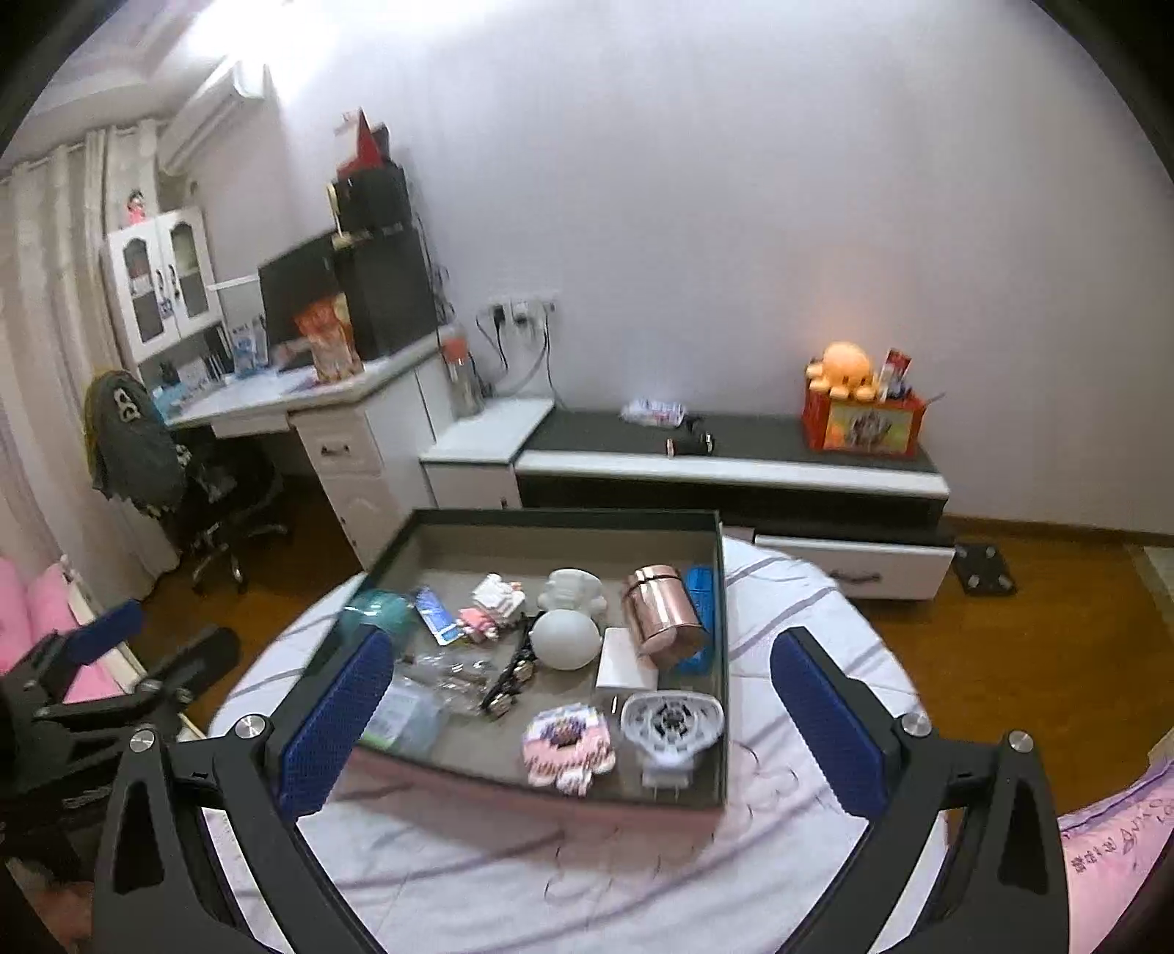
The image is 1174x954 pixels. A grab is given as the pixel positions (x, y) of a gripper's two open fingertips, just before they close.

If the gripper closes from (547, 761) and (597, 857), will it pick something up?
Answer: Yes

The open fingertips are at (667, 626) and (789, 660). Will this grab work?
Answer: No

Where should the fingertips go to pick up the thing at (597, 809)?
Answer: [[544, 776], [564, 835]]

